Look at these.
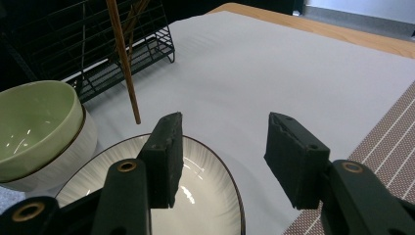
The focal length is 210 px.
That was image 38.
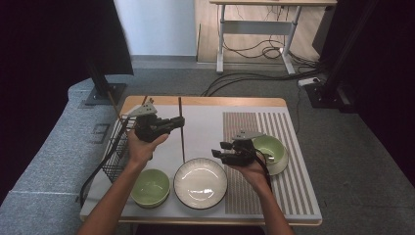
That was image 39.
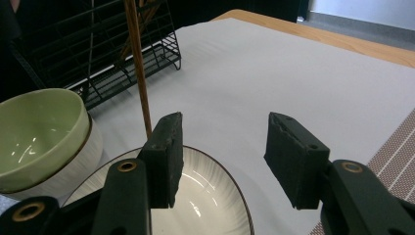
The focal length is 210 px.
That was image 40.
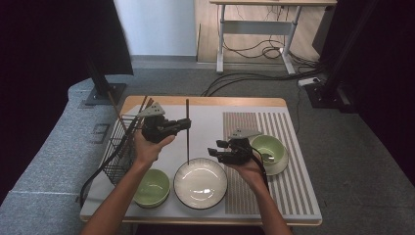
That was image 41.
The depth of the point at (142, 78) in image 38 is 39 cm.
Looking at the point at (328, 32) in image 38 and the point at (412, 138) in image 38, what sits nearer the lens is the point at (412, 138) in image 38.
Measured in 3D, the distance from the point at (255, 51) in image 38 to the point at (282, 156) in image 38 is 33 cm.
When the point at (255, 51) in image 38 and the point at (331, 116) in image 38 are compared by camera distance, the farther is the point at (255, 51) in image 38.
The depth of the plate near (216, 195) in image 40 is 20 cm.
